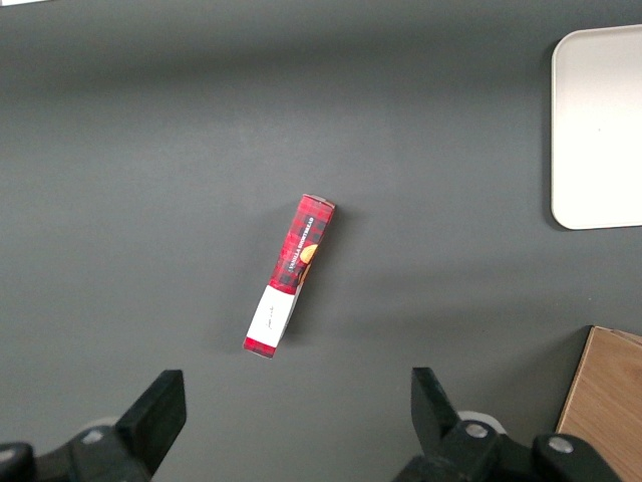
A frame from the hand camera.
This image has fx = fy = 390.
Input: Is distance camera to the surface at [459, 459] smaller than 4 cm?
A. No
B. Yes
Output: A
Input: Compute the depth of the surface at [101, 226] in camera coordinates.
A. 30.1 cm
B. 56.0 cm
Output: B
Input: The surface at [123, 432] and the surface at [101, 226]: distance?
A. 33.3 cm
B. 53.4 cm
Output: B
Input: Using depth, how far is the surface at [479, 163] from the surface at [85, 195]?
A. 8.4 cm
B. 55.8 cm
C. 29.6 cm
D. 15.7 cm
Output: B
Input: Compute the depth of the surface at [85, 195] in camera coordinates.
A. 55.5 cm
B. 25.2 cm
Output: A
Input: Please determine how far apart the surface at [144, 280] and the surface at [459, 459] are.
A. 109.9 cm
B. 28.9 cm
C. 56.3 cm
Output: C
